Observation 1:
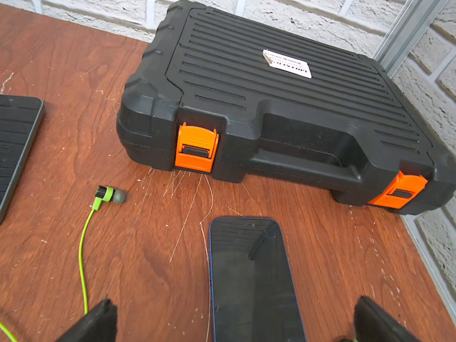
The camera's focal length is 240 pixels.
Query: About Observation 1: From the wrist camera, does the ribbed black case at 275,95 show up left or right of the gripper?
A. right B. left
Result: A
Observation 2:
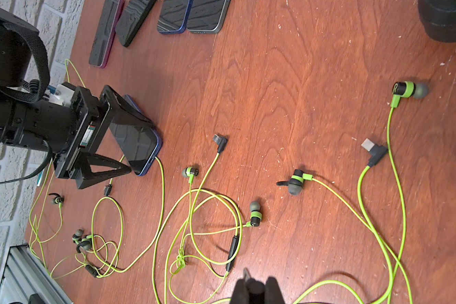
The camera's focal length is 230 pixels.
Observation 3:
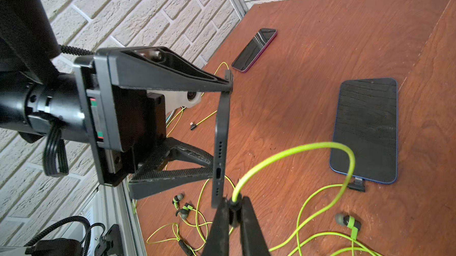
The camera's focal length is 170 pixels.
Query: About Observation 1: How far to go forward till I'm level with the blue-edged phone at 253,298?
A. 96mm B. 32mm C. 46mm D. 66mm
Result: D
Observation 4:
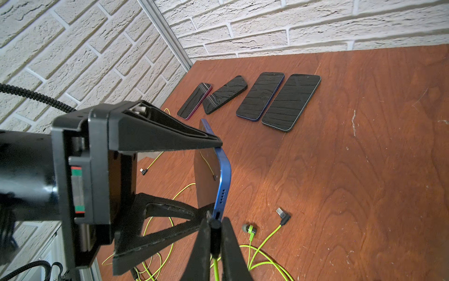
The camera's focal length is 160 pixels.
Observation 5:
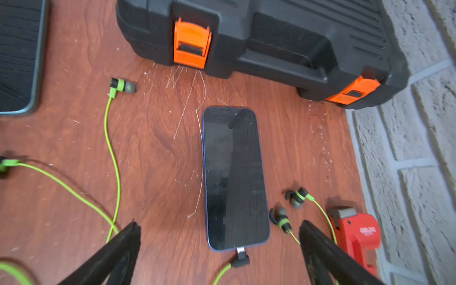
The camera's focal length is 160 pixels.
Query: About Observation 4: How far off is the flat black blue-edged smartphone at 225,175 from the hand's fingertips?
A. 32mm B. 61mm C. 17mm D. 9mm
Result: A
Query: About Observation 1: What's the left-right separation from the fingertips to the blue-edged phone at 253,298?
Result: Right: 13mm.
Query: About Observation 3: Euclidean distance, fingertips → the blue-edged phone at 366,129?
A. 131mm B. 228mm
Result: B
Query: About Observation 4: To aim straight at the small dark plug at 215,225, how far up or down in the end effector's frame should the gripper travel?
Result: Up: 12mm.
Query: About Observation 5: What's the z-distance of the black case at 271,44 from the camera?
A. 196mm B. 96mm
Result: A
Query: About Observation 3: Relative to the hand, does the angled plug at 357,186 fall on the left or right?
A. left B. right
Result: B
